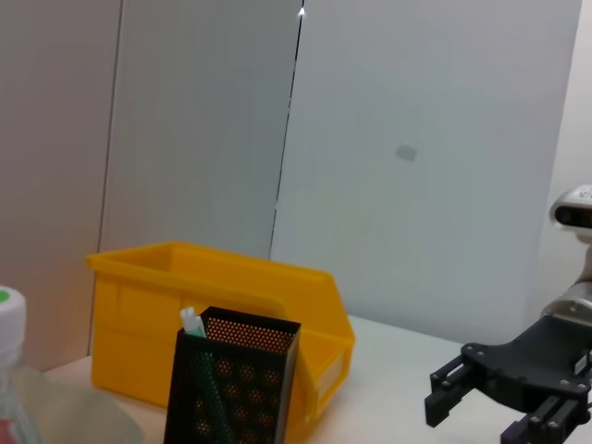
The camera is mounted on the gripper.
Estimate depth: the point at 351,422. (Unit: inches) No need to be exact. Around 20 in.
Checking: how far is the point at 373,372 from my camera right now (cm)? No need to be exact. Around 64 cm.
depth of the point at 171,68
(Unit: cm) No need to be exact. Around 63 cm.
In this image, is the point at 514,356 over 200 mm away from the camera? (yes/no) Yes.
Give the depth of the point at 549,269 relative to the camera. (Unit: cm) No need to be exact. Around 202 cm.
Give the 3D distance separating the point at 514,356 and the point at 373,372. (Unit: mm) Around 251 mm.
